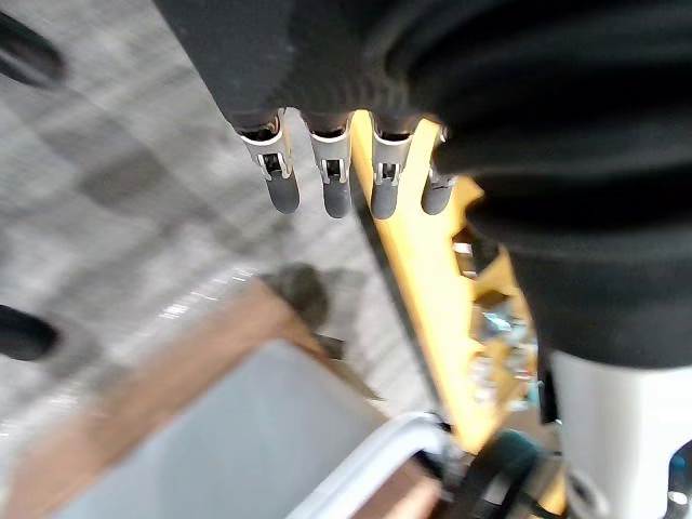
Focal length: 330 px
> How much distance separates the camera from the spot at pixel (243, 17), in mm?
Depth: 57 mm.
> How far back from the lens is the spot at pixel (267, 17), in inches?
Estimated at 2.2 in.
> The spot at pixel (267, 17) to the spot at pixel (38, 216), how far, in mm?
Estimated: 587 mm.
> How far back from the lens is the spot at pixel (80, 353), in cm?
Around 52.5 cm.
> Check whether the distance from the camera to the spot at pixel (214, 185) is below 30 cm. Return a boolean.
false
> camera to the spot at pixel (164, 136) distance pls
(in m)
It's 0.508 m away.
